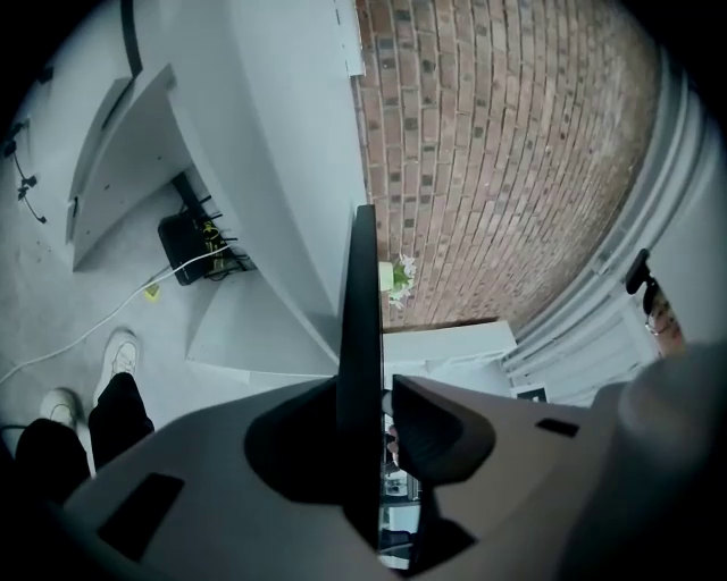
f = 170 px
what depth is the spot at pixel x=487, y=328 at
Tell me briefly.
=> Roughly 1.27 metres.
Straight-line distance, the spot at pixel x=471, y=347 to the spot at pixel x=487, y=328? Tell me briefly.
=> Best guess: 0.25 metres.
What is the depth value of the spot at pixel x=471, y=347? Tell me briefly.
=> That's 1.20 metres.
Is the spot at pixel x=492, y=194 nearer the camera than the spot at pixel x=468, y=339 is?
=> Yes
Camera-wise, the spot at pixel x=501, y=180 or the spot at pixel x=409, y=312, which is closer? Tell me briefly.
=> Should be the spot at pixel x=501, y=180.
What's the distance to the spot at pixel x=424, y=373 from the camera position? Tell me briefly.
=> It's 1.75 metres away.
